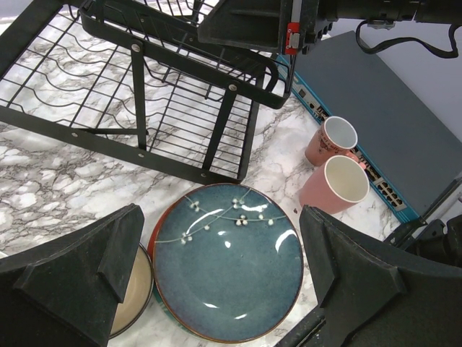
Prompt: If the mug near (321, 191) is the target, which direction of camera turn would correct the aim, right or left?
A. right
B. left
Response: A

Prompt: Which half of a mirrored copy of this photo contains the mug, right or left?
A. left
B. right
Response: A

